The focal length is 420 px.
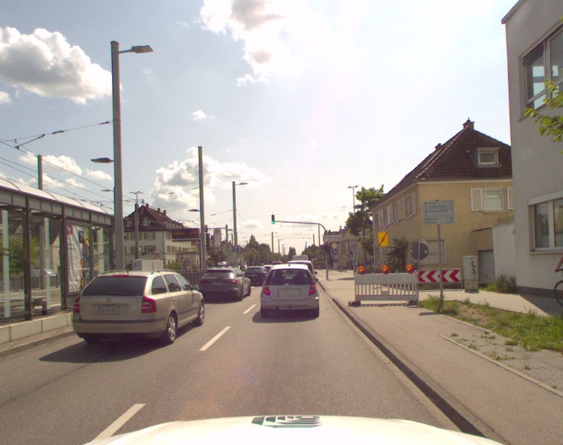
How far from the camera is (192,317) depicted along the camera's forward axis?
9.88m

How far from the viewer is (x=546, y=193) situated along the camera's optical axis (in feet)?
44.4

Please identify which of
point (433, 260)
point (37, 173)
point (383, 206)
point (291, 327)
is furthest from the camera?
point (383, 206)

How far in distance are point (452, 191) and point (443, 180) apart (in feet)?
3.03

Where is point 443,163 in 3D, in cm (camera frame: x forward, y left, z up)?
(2553, -975, 344)

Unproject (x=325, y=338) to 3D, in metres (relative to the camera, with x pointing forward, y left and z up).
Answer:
(8.43, -0.92, -2.38)

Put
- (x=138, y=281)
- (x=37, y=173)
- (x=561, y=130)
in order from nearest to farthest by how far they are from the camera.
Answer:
(x=561, y=130), (x=138, y=281), (x=37, y=173)

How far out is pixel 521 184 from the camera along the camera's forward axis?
14934 millimetres

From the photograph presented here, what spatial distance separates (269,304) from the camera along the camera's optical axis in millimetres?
11704

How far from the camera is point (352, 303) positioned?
46.5ft

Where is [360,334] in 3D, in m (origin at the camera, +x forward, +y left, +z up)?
(8.99, -1.73, -2.43)

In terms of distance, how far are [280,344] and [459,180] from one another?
20.2m

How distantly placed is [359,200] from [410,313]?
29.6 metres

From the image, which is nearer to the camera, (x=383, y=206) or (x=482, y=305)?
(x=482, y=305)

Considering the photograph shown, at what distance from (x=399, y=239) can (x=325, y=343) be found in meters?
22.0

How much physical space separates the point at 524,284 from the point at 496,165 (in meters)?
12.6

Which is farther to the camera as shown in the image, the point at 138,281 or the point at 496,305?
the point at 496,305

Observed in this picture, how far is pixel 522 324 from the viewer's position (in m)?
8.06

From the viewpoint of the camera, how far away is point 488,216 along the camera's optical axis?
2444cm

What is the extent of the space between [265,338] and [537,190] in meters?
10.9

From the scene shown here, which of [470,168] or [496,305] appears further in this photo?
[470,168]

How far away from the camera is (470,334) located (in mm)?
7634

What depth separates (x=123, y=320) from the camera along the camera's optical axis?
7.10 metres
